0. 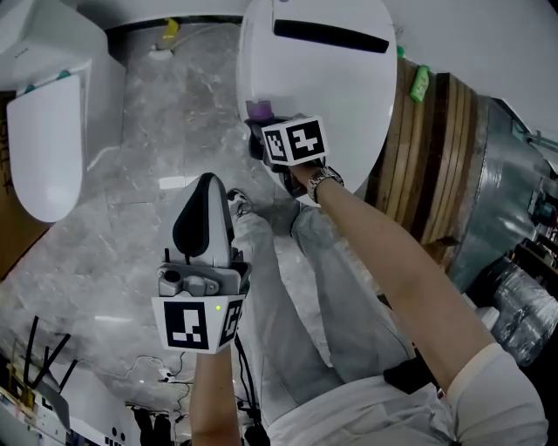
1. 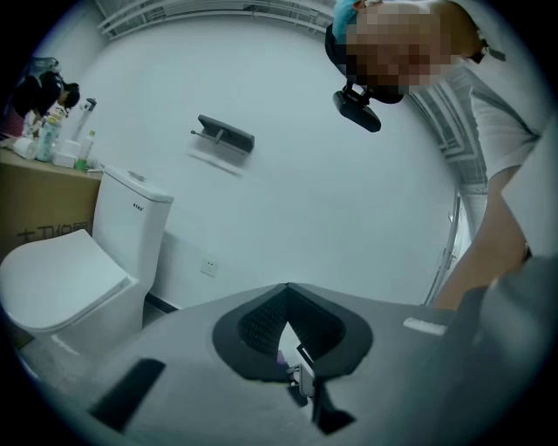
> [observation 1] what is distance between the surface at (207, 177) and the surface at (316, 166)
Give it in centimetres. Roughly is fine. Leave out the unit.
55
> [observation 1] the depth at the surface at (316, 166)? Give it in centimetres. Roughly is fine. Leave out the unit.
64
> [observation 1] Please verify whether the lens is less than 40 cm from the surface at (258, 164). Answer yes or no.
No.
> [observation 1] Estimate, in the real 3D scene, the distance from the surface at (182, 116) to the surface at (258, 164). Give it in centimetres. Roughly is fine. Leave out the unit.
53
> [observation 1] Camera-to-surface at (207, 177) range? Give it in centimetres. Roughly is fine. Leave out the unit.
56
